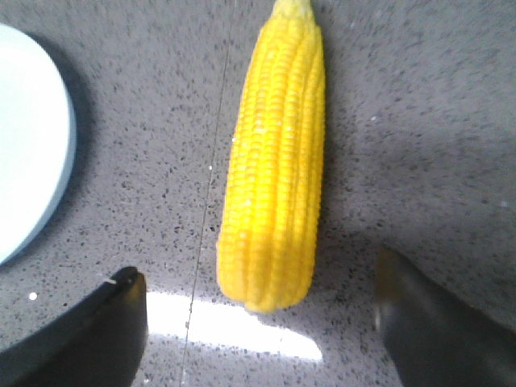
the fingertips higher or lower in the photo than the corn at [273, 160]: Lower
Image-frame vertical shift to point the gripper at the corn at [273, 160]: Up
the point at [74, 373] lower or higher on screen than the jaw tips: Lower
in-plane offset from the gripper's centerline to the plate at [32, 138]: Left 15.6 centimetres, then up 0.4 centimetres
